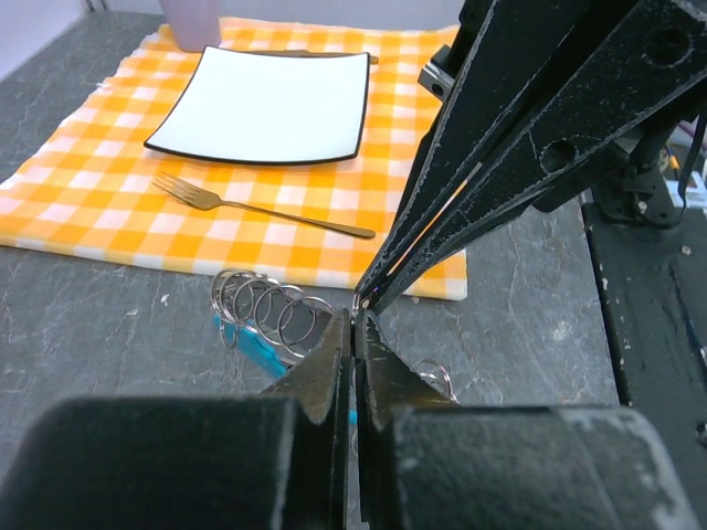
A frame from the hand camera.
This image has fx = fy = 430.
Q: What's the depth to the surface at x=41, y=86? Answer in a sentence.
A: The surface at x=41, y=86 has a depth from the camera of 53.7 cm.
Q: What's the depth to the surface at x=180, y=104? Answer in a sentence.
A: The surface at x=180, y=104 has a depth from the camera of 48.1 cm.
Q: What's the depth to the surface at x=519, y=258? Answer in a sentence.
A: The surface at x=519, y=258 has a depth from the camera of 37.7 cm.
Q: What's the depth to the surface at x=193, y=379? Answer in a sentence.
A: The surface at x=193, y=379 has a depth from the camera of 30.6 cm.
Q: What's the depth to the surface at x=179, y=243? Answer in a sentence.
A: The surface at x=179, y=243 has a depth from the camera of 37.2 cm.
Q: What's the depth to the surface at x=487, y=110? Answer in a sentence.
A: The surface at x=487, y=110 has a depth from the camera of 11.6 cm.
